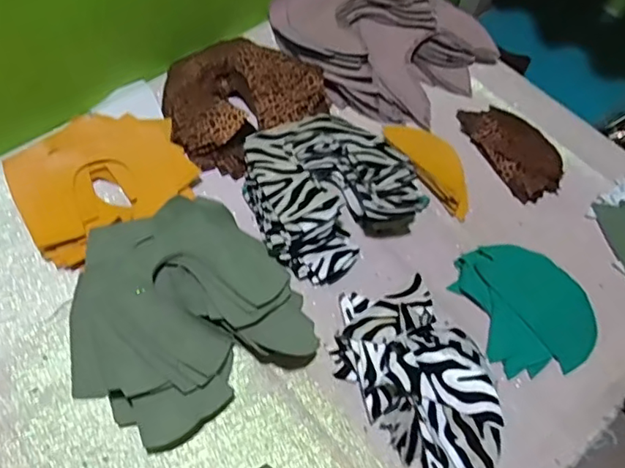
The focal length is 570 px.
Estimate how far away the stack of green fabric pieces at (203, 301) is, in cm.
54.4
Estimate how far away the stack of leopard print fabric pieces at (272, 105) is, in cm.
69.3
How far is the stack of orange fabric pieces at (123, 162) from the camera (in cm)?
62.4
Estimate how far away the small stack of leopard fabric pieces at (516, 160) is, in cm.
68.5
